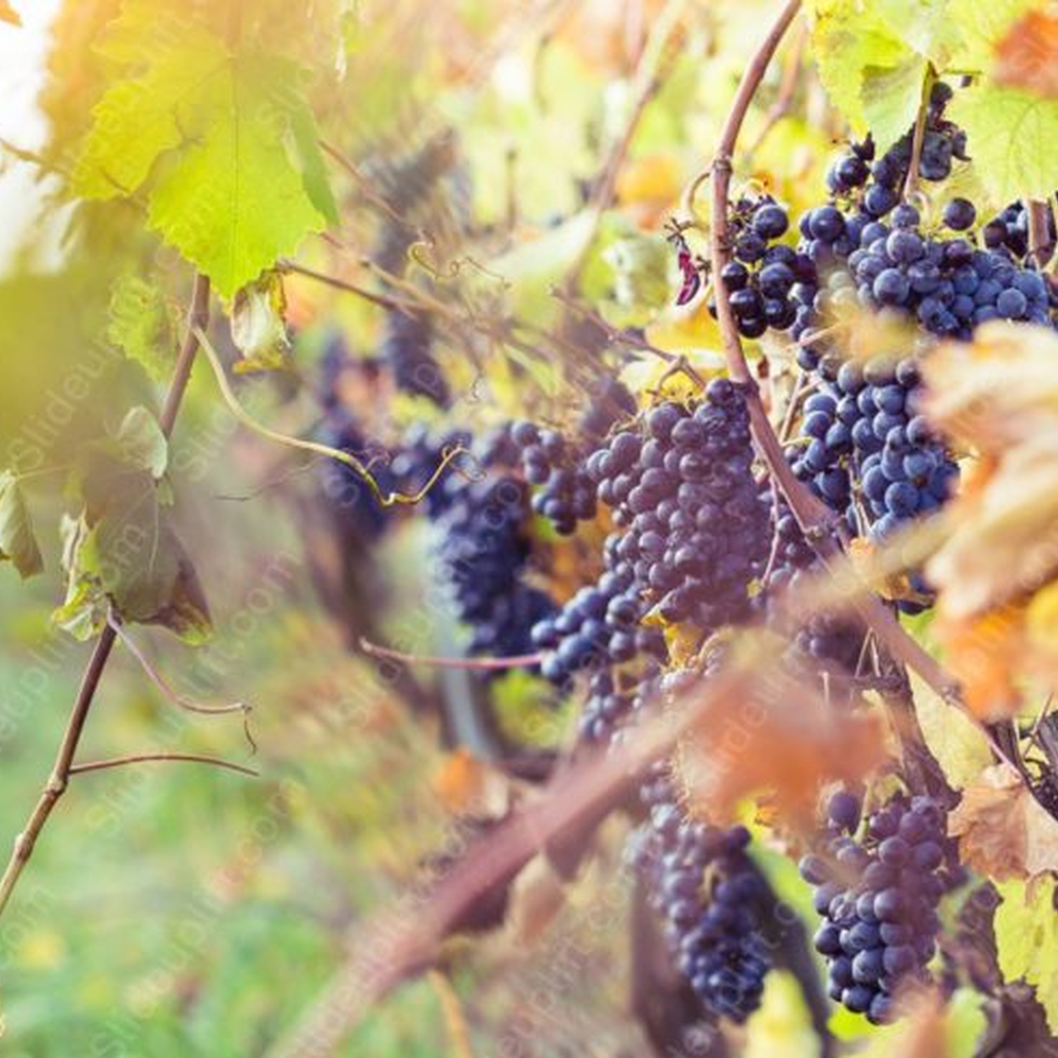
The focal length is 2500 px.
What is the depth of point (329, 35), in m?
1.405
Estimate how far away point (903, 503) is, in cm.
119.3
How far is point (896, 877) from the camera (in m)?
1.281
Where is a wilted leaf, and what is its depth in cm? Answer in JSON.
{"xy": [1024, 513], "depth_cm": 84.2}
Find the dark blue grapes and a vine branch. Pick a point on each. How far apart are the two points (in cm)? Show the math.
Dark blue grapes: pixel (689, 507), depth ~ 127.2 cm
Vine branch: pixel (72, 723), depth ~ 134.1 cm
Offset across the image ~ 34.9 cm
Depth offset = 134.1 - 127.2 = 6.9 cm
Distance = sqrt(offset across the image**2 + depth offset**2) = sqrt(34.9**2 + 6.9**2) = 35.6 cm
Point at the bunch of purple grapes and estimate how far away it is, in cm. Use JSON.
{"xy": [881, 898], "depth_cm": 127.2}
